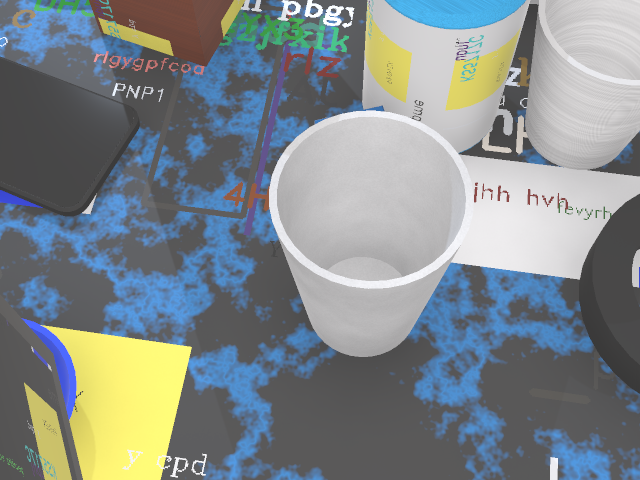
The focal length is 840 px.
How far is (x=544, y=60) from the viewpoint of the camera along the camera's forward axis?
390 mm

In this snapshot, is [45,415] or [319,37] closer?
[45,415]

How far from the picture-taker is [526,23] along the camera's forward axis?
1.619ft

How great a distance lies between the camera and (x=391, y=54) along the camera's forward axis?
38.9 cm

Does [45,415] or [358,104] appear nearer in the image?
[45,415]

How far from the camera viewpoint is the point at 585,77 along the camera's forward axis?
37.0 cm

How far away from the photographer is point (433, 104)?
1.331 ft

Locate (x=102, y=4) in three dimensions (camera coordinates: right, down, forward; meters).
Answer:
(-0.121, -0.131, 0.469)

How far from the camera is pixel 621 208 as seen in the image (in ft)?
1.34

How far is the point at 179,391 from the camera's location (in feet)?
1.30

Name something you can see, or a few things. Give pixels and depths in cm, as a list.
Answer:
- cup [369, 224]: 39.8 cm

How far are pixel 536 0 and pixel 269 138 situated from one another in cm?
16.5

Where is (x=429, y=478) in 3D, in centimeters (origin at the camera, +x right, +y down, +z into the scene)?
(4.9, 10.6, 37.7)

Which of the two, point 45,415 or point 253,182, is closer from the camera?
point 45,415

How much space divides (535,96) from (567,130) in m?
0.02

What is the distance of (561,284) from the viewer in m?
0.42

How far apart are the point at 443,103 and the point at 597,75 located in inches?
2.85

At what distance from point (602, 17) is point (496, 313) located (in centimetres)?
16.0
